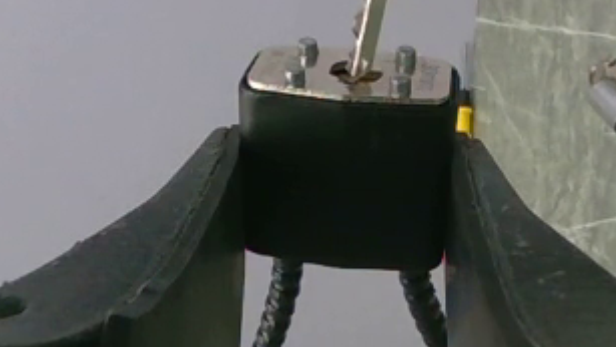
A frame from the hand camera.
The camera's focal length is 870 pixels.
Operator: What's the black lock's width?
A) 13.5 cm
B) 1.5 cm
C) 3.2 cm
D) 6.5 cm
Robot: C
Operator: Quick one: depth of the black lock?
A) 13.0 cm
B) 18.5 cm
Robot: A
